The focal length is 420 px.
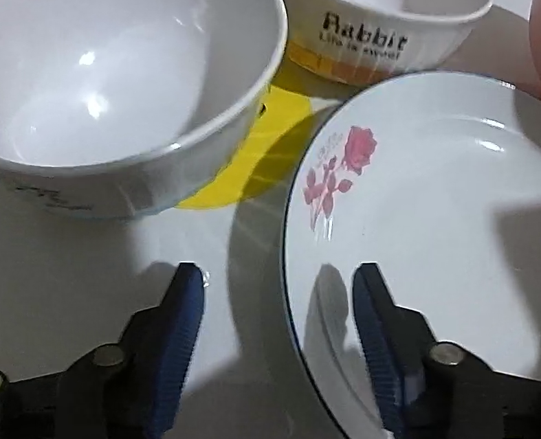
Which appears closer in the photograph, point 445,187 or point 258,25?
point 258,25

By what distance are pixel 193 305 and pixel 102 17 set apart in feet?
0.400

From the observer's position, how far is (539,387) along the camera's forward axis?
2.78 inches

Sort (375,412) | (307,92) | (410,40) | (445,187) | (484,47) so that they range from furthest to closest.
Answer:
(484,47) > (307,92) > (445,187) > (410,40) > (375,412)

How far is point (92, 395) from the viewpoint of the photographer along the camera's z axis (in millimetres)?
67

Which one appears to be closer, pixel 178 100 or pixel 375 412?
pixel 375 412

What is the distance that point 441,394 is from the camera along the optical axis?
0.237 feet

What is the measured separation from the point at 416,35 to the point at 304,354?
11.2 cm

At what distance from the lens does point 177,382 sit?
0.288 feet

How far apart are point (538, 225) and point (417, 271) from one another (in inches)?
2.65

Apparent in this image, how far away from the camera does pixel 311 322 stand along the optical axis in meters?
0.115

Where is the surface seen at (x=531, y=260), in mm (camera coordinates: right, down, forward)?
(111, 21, 157)

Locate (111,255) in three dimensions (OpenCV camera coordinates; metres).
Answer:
(-0.056, 0.014, 0.143)

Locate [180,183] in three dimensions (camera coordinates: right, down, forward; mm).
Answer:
(-25, -10, 115)

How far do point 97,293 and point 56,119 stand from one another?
74 millimetres

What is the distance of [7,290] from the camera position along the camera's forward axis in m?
0.131

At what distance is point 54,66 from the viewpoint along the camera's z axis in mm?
147

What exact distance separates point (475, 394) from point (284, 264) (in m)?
0.063

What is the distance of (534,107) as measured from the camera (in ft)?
0.536

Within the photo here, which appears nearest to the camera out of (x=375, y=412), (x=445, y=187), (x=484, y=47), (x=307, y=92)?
(x=375, y=412)

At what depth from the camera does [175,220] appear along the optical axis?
15.2 cm

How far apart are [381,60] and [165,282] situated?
11.3 cm

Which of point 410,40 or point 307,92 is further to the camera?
point 307,92
